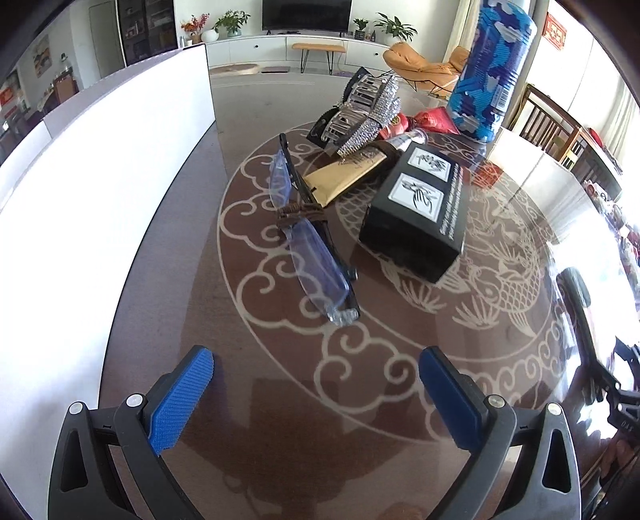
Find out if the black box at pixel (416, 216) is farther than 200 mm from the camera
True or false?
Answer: False
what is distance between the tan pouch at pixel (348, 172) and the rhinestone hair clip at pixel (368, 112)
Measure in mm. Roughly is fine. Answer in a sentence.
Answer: From the tan pouch at pixel (348, 172) to the rhinestone hair clip at pixel (368, 112) it is 61 mm.
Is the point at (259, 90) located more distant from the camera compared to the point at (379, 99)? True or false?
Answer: True
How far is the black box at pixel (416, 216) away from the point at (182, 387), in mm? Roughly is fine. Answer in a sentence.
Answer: The straight-line distance between the black box at pixel (416, 216) and the point at (182, 387) is 141 mm.
